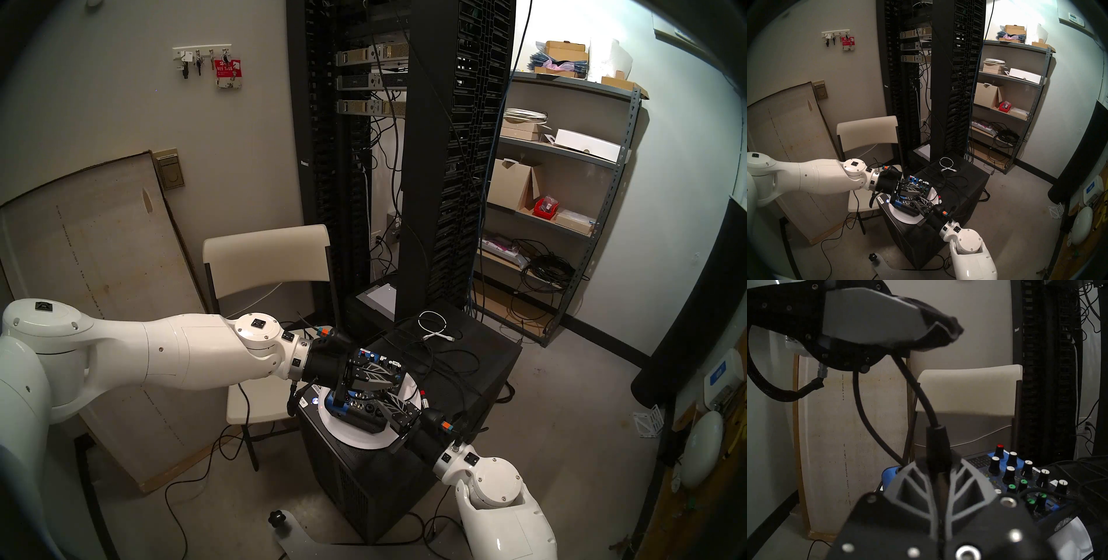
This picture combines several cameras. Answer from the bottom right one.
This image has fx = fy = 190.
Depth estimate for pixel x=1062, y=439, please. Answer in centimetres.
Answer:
98.3
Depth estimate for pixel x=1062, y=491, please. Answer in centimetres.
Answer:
17.8
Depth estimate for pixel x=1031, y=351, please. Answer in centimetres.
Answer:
89.9
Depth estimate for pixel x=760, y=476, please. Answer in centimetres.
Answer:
92.8
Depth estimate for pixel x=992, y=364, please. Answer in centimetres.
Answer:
103.9
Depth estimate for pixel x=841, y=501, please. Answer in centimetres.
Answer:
99.1
